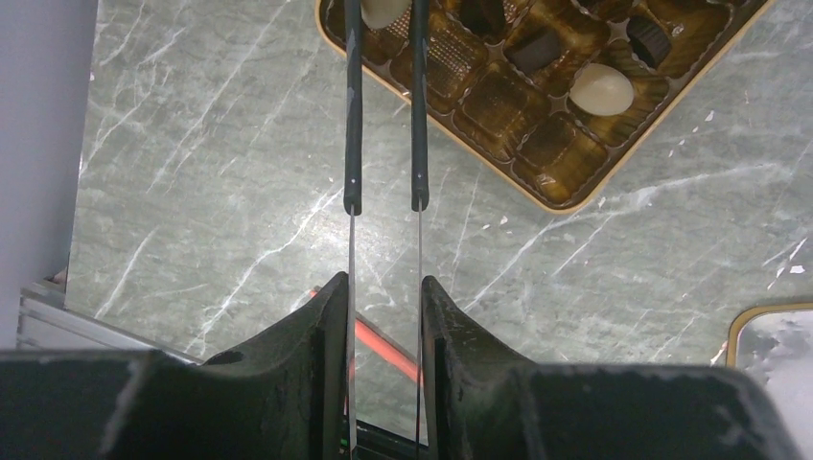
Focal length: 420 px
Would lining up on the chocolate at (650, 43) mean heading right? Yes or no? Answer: Yes
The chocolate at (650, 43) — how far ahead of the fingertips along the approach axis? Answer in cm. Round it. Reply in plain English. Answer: Measured along the approach axis, the fingertips are short of the chocolate at (650, 43) by 13 cm.
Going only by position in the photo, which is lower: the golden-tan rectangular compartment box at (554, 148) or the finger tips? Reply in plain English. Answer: In the photo, the finger tips appear lower than the golden-tan rectangular compartment box at (554, 148).
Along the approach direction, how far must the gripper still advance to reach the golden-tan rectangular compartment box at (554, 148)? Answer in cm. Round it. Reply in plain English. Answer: In the gripper's forward direction, the gap from the tips to the golden-tan rectangular compartment box at (554, 148) measures 12 cm.
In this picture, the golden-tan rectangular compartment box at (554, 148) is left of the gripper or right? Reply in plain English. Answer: For alignment with the golden-tan rectangular compartment box at (554, 148), the direction of travel is right.
